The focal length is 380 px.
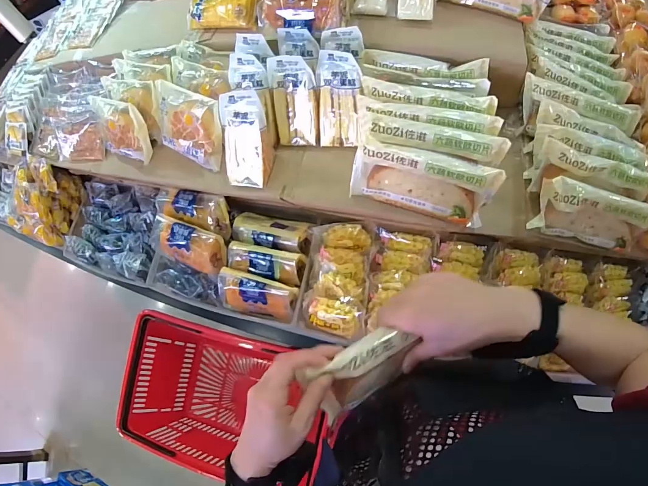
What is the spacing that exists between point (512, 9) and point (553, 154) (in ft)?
0.849

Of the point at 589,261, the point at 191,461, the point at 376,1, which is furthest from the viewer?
the point at 191,461

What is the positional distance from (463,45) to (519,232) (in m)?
0.284

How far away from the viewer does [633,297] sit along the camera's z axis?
49.8 cm

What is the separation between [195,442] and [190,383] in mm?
226

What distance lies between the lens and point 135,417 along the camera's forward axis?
2.577 feet

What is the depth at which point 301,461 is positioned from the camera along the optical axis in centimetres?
36.9

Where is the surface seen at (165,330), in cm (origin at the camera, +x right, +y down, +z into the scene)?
(-40.6, 23.2, 89.4)

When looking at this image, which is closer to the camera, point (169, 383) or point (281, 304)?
point (281, 304)

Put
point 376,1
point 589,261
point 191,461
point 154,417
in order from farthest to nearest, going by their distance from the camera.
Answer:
point 154,417 > point 191,461 > point 589,261 > point 376,1

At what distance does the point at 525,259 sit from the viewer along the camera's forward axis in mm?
563

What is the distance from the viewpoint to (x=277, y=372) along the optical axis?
0.314m

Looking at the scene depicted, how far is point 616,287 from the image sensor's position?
50.8cm

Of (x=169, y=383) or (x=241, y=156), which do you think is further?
(x=169, y=383)

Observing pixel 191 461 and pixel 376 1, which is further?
pixel 191 461

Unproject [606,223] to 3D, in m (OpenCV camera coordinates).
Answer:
(0.386, -0.018, 0.408)

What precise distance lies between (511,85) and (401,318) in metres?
0.398

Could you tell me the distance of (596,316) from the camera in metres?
0.264

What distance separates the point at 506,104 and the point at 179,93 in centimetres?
52.2

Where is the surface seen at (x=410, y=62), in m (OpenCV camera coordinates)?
(0.127, -0.262, 0.492)

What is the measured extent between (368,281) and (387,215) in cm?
11.4

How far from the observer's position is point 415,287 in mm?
337

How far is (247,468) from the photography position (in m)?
0.308
